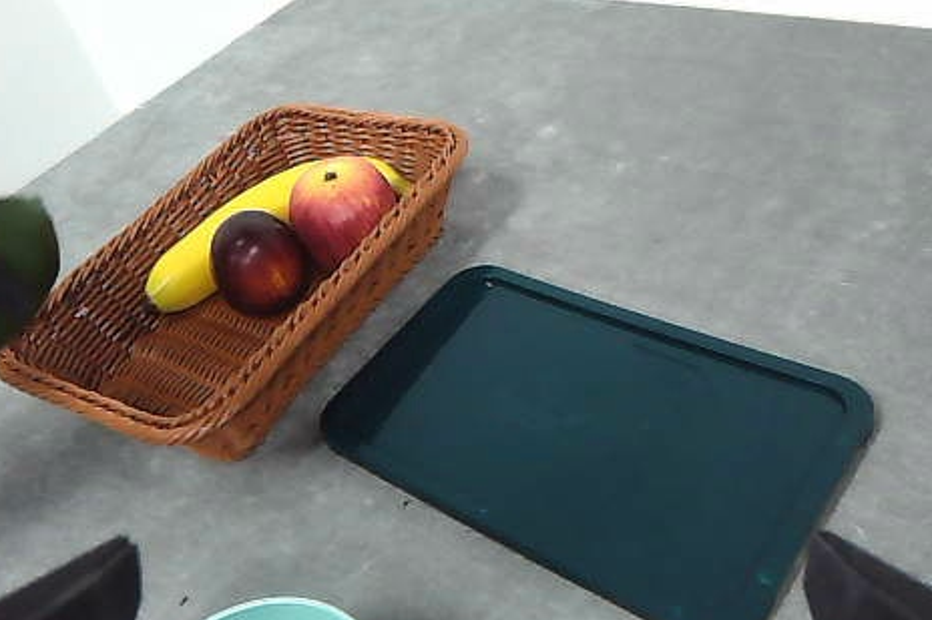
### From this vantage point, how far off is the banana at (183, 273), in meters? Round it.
It's roughly 0.60 m from the lens.

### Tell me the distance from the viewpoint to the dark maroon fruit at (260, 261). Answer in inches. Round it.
Looks like 22 in.

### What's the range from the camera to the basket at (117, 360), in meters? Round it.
0.60 m.

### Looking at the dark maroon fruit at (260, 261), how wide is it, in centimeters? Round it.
Somewhere near 6 cm.

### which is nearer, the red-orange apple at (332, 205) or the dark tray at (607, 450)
The dark tray, by the look of it.

